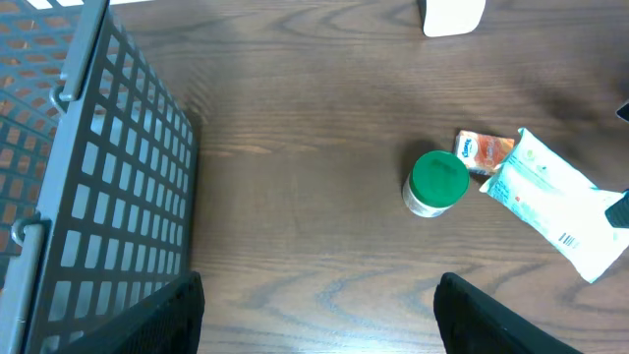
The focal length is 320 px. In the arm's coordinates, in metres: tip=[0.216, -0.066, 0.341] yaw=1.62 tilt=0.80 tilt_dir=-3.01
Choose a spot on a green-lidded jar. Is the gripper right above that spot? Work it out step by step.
Green-lidded jar: at (437, 181)
Where the gripper would land: (336, 291)
Offset right in the picture ≈ 0.119 m
Offset up in the picture ≈ 0.121 m
Picture right, in the arm's axes = (cos(yaw), sin(yaw)) = (cos(1.62), sin(1.62)) = (-0.049, 0.999)
Picture up, in the arm's axes = (-sin(yaw), cos(yaw)) = (-0.999, -0.049)
Move = offset right × picture right + offset up × picture up = 0.119 × (-0.049, 0.999) + 0.121 × (-0.999, -0.049) = (-0.127, 0.113) m
Goal = tip + move = (0.216, -0.066) + (-0.127, 0.113) = (0.089, 0.047) m
Length of the move = √((-0.127)² + 0.113²) = 0.170 m
Lined up (within 0.02 m)? 0.170 ≥ 0.02, so no
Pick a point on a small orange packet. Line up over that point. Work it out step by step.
Small orange packet: at (482, 150)
Where the gripper would land: (336, 291)
Offset right in the picture ≈ 0.206 m
Offset up in the picture ≈ 0.189 m
Picture right, in the arm's axes = (cos(yaw), sin(yaw)) = (cos(1.62), sin(1.62)) = (-0.049, 0.999)
Picture up, in the arm's axes = (-sin(yaw), cos(yaw)) = (-0.999, -0.049)
Move = offset right × picture right + offset up × picture up = 0.206 × (-0.049, 0.999) + 0.189 × (-0.999, -0.049) = (-0.199, 0.197) m
Goal = tip + move = (0.216, -0.066) + (-0.199, 0.197) = (0.017, 0.131) m
Length of the move = √((-0.199)² + 0.197²) = 0.280 m
Lined up to begin with (within 0.02 m)? 0.280 ≥ 0.02, so no
